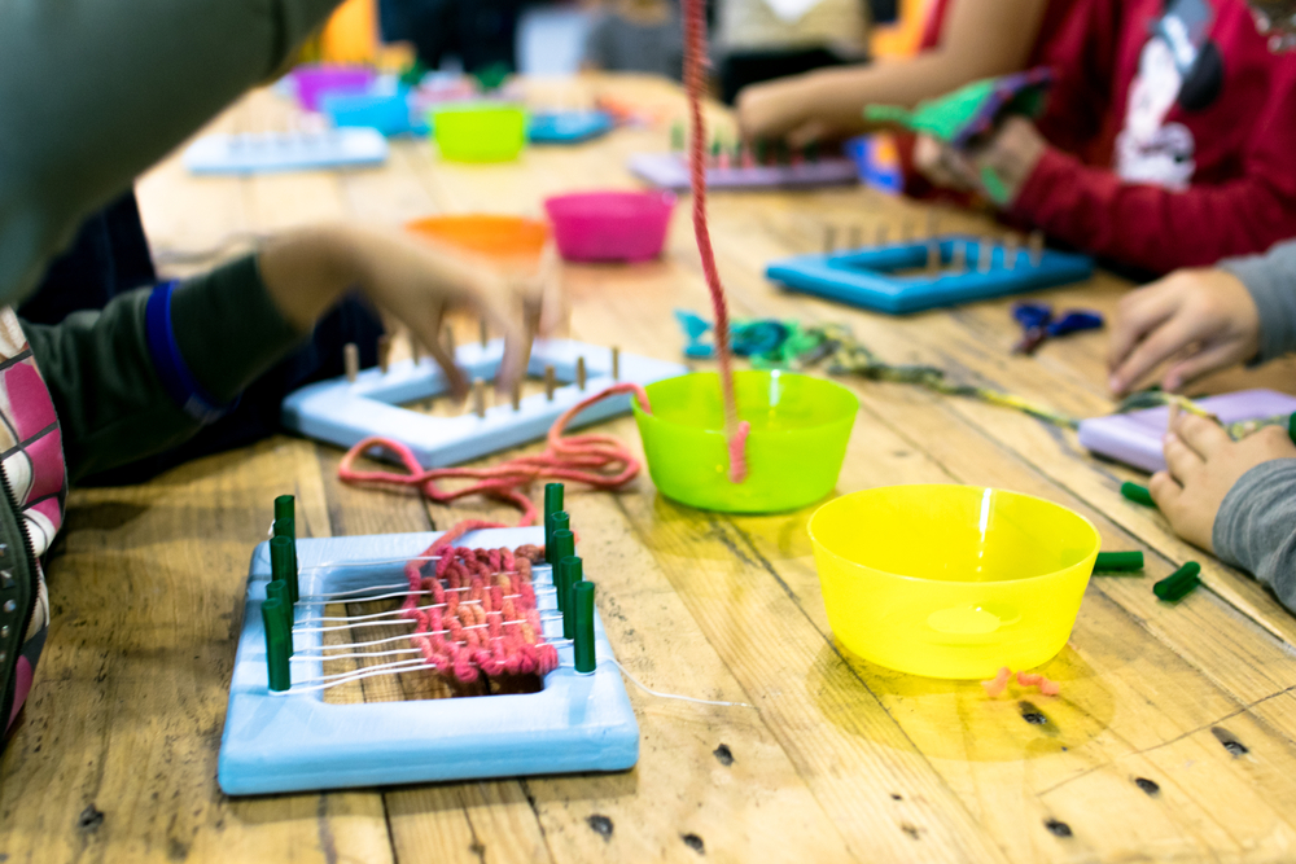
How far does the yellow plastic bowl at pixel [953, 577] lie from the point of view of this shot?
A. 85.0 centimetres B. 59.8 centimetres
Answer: A
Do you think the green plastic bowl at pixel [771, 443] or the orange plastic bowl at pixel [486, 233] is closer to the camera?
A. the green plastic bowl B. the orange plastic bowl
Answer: A
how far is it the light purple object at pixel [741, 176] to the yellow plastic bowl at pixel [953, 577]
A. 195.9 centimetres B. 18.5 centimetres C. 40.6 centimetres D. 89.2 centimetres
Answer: D
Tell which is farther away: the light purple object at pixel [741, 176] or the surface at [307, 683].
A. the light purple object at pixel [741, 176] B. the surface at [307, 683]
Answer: A
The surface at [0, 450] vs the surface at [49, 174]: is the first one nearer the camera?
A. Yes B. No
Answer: B
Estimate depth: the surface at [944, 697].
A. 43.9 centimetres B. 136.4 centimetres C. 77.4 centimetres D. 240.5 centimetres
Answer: C
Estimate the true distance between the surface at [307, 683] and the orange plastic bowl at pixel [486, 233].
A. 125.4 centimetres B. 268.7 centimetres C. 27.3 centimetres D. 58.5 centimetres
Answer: D
